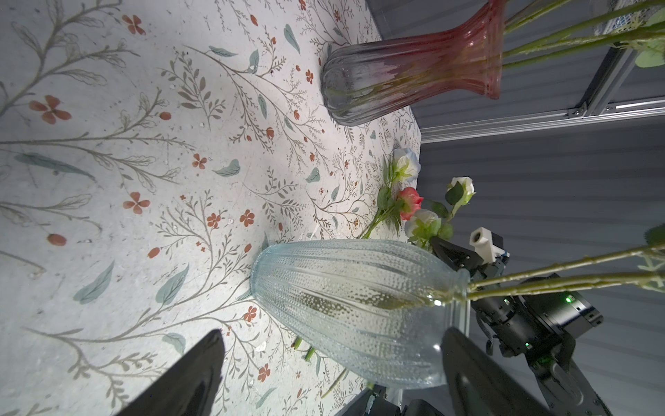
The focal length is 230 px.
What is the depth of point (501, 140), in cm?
77.2
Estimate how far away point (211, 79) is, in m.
0.21
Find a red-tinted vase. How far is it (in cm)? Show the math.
Position in the image: (406, 65)
Edges: (320, 82), (502, 47)
Size in pixels = sqrt((502 - 320)^2 + (82 - 47)^2) = 185 px
Real size ≈ 21.3 cm
Distance = focal length * real size / size in pixels = 230 * 21.3 / 185 = 26.5 cm
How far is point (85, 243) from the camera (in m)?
0.14
